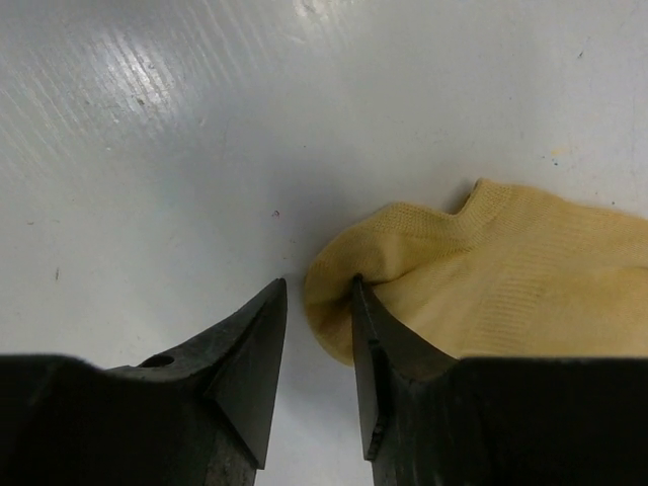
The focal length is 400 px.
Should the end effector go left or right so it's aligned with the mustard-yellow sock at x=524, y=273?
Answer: Measured against the claw, the mustard-yellow sock at x=524, y=273 lies right.
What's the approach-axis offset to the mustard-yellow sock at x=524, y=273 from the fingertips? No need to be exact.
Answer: Depth-wise, along the approach, the mustard-yellow sock at x=524, y=273 lies in front of the fingers by 1 centimetre.
